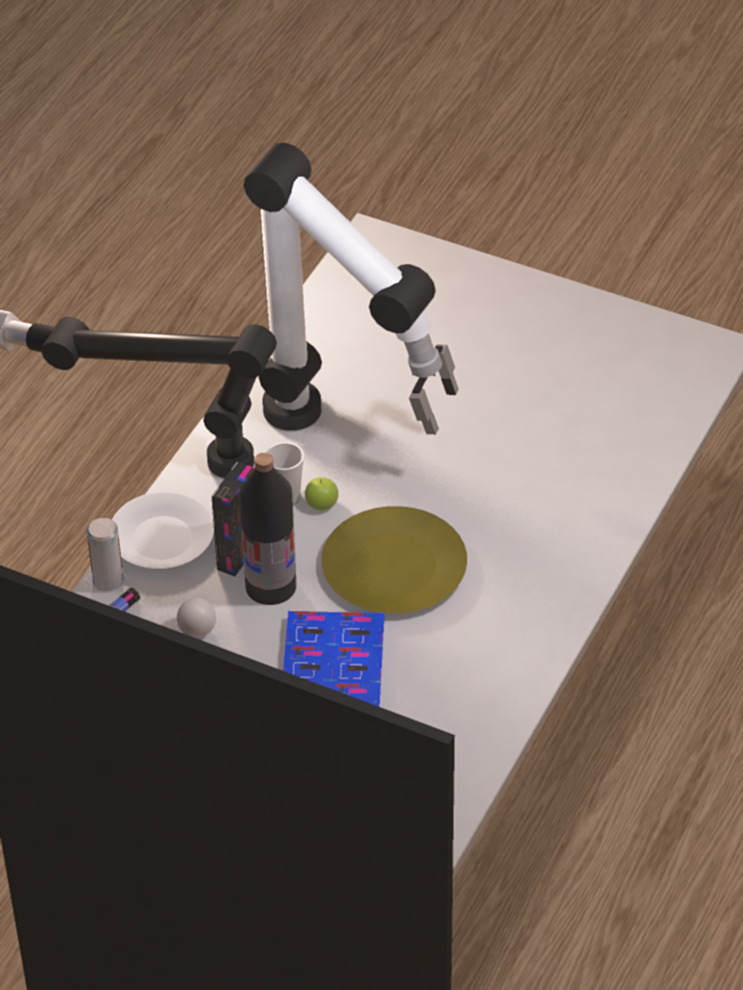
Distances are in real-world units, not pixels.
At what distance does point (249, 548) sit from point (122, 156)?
2.528 metres

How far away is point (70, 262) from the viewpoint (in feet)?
22.442

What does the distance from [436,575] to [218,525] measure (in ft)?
1.267

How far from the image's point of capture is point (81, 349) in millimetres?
4964

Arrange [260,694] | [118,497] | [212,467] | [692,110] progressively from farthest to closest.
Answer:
[692,110] → [118,497] → [212,467] → [260,694]

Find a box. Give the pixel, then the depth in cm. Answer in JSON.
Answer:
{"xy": [229, 520], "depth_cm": 482.6}

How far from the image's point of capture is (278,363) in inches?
200.14

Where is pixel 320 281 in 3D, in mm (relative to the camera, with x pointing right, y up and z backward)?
(-96, 405, -5447)

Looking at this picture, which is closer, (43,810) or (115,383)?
(43,810)

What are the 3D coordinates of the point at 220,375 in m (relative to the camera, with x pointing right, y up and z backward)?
(-0.346, 0.273, -6.565)

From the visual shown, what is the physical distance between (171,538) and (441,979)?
910mm

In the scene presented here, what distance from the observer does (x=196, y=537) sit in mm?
4982

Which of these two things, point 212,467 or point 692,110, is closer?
point 212,467

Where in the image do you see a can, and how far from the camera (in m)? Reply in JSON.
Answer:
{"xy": [104, 554], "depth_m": 4.836}

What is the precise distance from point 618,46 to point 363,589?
2.896 m

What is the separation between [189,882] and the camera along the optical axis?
480.3 cm

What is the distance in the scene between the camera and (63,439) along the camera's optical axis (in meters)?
6.429

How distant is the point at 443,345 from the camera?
4978 millimetres

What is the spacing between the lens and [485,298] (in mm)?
5409
